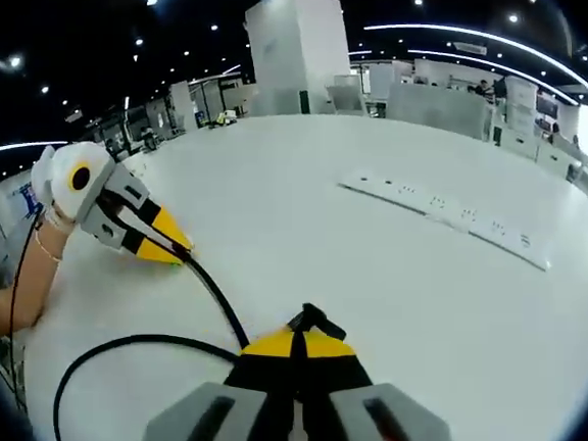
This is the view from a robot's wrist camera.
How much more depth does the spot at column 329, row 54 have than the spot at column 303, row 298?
The spot at column 329, row 54 is farther by 219.8 cm.
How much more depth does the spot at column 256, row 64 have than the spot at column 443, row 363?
The spot at column 256, row 64 is farther by 256.5 cm.
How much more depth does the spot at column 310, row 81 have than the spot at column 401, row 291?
The spot at column 310, row 81 is farther by 220.5 cm.
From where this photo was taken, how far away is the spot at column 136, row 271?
Maybe 19.6 cm.
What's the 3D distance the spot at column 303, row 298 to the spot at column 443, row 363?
Roughly 11.0 cm.
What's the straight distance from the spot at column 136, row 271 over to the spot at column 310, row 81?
Straight line: 286.2 cm.
